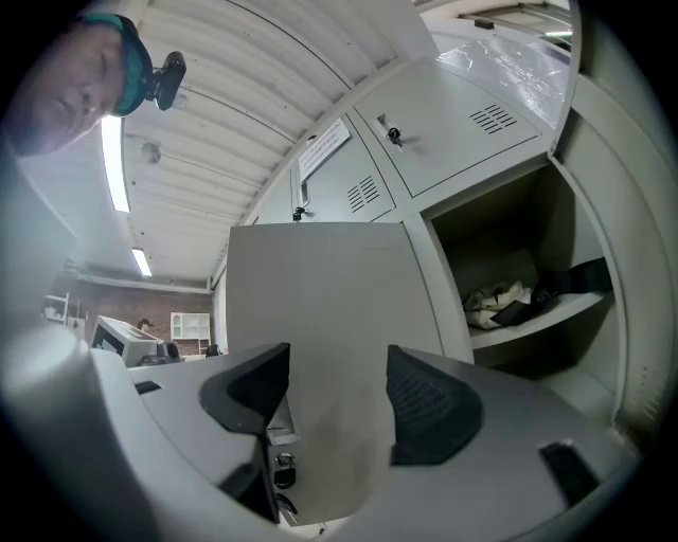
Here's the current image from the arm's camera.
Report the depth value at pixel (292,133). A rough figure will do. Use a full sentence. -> Looking through the camera, pixel (292,133) is about 125 cm away.
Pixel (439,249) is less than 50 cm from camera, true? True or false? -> True.
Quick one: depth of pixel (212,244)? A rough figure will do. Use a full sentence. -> Along the camera's viewing axis, pixel (212,244) is 251 cm out.
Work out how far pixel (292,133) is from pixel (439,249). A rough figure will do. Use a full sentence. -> Pixel (292,133) and pixel (439,249) are 174 cm apart.
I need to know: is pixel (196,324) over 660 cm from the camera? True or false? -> False.
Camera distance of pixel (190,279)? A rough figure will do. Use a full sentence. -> In camera coordinates, pixel (190,279) has a depth of 337 cm.
